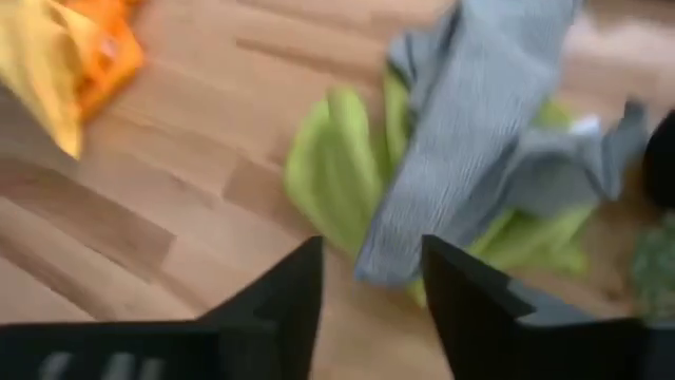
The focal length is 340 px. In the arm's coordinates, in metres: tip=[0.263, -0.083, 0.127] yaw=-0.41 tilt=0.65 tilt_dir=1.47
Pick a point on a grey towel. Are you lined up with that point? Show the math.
Grey towel: pixel (486, 164)
Where the gripper would land, going straight down: (397, 263)
Offset right in the image ≈ 0.052 m
Offset up in the image ≈ 0.054 m
Image right, in the arm's axes = (cos(yaw), sin(yaw)) = (cos(-0.41), sin(-0.41)) = (0.917, -0.399)
Image up, in the arm's axes = (-sin(yaw), cos(yaw)) = (0.399, 0.917)
Move = offset right × image right + offset up × image up = 0.052 × (0.917, -0.399) + 0.054 × (0.399, 0.917) = (0.069, 0.029) m
New position = tip + move = (0.263, -0.083) + (0.069, 0.029) = (0.332, -0.054) m
Distance to move = √(0.069² + 0.029²) = 0.075 m
Lined up (within 0.02 m)? 0.075 ≥ 0.02, so no
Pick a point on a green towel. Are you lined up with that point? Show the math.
Green towel: pixel (343, 158)
Where the gripper would land, going straight down: (397, 263)
Offset right in the image ≈ -0.038 m
Offset up in the image ≈ 0.076 m
Image right, in the arm's axes = (cos(yaw), sin(yaw)) = (cos(-0.41), sin(-0.41)) = (0.917, -0.399)
Image up, in the arm's axes = (-sin(yaw), cos(yaw)) = (0.399, 0.917)
Move = offset right × image right + offset up × image up = -0.038 × (0.917, -0.399) + 0.076 × (0.399, 0.917) = (-0.005, 0.085) m
New position = tip + move = (0.263, -0.083) + (-0.005, 0.085) = (0.258, 0.002) m
Distance to move = √((-0.005)² + 0.085²) = 0.085 m
Lined up (within 0.02 m)? 0.085 ≥ 0.02, so no
